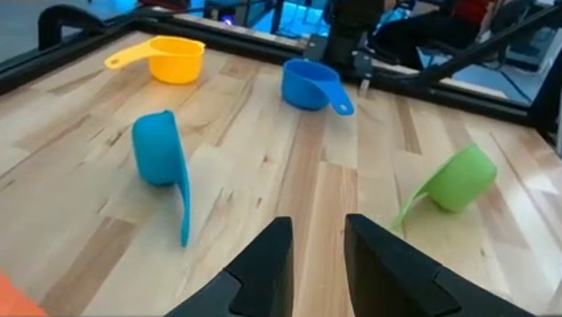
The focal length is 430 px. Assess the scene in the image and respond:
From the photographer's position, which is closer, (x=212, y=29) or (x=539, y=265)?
(x=539, y=265)

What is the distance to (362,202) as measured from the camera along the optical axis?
1.417ft

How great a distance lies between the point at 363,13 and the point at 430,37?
6.113 ft

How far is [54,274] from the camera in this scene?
281 millimetres

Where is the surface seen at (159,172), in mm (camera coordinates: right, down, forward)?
(-105, 12, 365)

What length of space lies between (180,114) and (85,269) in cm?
25.9

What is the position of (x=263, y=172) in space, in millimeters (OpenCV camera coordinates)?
(-18, 14, 443)

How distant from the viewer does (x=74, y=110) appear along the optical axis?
1.533ft

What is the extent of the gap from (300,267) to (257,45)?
531 mm

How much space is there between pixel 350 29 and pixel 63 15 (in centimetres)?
44.8

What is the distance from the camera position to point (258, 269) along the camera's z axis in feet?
0.242

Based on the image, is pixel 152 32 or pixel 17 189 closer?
pixel 17 189

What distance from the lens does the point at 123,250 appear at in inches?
12.26

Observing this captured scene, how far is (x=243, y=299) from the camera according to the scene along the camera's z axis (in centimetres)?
6.3

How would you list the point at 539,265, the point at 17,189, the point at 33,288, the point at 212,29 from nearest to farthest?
the point at 33,288
the point at 17,189
the point at 539,265
the point at 212,29

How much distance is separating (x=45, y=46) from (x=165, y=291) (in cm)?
53.3

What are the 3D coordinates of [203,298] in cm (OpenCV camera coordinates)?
(-1.2, 2.1, 6.4)

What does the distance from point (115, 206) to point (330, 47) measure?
0.492 m

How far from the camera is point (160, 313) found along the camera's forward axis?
0.272 meters

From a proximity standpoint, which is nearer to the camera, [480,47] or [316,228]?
[316,228]

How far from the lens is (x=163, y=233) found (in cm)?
33.4

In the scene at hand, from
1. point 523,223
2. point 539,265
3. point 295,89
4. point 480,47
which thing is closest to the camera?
point 539,265

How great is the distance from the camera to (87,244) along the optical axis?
30.9 cm
